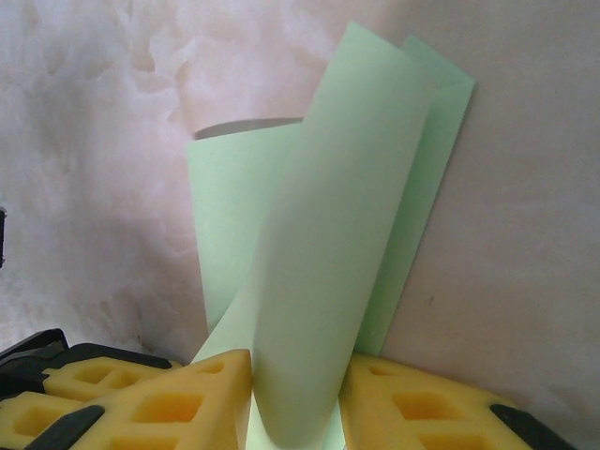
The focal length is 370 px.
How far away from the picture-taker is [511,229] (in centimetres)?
6.4

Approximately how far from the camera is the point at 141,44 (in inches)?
4.77

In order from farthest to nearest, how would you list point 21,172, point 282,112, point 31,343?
1. point 21,172
2. point 31,343
3. point 282,112

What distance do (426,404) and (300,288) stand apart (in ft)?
0.111

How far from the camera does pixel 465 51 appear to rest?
64 mm

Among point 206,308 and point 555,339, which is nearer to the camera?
point 555,339

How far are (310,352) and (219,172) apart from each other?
2.28 inches

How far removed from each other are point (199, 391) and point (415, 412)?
4.2cm

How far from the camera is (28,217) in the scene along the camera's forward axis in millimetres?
223

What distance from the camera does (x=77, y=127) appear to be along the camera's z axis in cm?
16.0

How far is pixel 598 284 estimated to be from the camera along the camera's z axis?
5.8 cm

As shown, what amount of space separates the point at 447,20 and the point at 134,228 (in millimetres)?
127

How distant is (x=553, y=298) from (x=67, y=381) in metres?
0.136

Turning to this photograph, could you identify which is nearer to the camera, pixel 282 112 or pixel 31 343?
pixel 282 112

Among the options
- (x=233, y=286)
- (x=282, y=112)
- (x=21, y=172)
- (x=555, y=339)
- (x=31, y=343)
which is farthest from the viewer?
(x=21, y=172)

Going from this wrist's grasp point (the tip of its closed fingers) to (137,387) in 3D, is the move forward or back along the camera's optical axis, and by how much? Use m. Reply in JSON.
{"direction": "back", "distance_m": 0.023}

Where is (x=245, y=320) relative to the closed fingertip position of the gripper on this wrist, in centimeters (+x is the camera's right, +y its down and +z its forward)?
(-1.6, -1.0, 1.0)

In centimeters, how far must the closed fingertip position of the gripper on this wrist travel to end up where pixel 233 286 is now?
3.4

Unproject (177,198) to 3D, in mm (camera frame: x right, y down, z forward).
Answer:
(-41, -10, 124)

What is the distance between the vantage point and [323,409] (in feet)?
0.278

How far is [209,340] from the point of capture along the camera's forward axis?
0.404 ft

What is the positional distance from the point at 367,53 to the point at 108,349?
13.6 cm

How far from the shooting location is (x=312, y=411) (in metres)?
0.084

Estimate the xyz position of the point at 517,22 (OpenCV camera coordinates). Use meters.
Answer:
(0.035, -0.033, 0.058)

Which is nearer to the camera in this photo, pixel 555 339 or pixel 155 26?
pixel 555 339

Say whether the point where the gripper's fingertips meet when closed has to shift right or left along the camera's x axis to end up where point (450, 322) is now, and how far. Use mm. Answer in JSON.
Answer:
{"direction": "right", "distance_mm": 30}

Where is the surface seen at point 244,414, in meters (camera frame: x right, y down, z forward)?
(-0.013, 0.043, 0.084)
